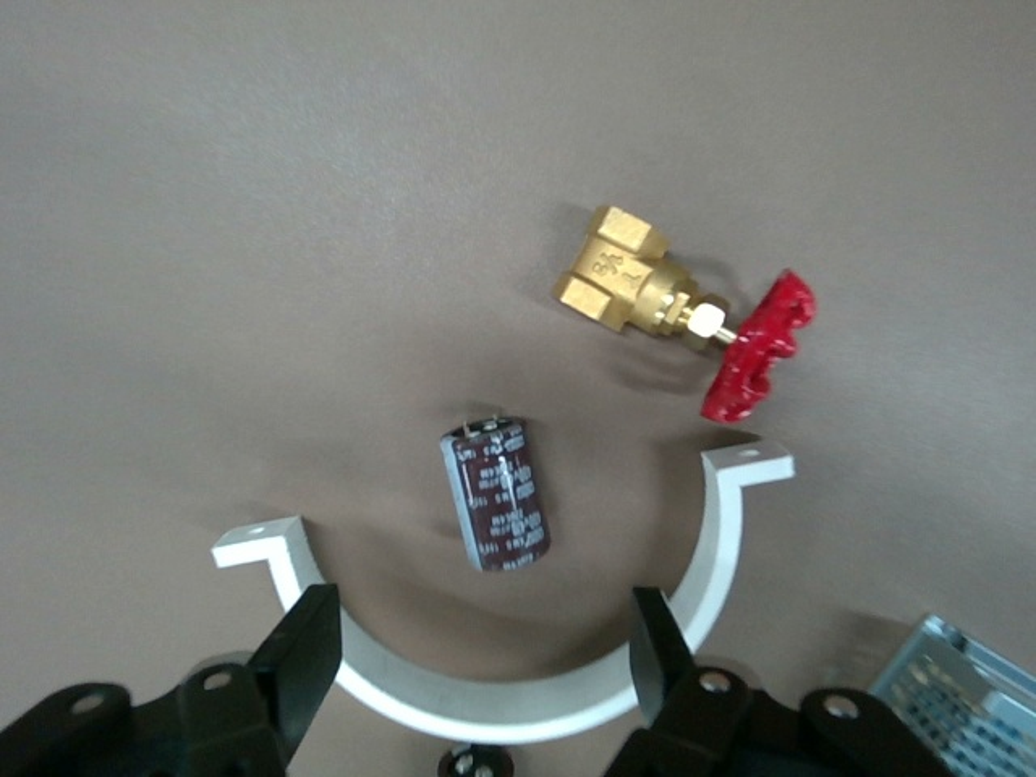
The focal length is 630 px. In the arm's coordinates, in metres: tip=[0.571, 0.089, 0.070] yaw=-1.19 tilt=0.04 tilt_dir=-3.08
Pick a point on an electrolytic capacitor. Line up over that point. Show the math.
Electrolytic capacitor: at (499, 494)
Going straight down, the gripper lands at: (494, 565)
Error right in the image ≈ 0.002 m
Error up in the image ≈ 0.024 m
Image right, in the arm's axes = (cos(yaw), sin(yaw)) = (cos(-1.19), sin(-1.19)) = (0.372, -0.928)
Image up, in the arm's axes = (-sin(yaw), cos(yaw)) = (0.928, 0.372)
Move = error right · image right + error up · image up = 0.002 · (0.372, -0.928) + 0.024 · (0.928, 0.372) = (0.023, 0.007) m
Goal = tip + move = (0.571, 0.089) + (0.023, 0.007) = (0.594, 0.096) m
Distance to move = √(0.023² + 0.007²) = 0.024 m
Lined up to begin with (within 0.02 m)? 0.024 ≥ 0.02, so no
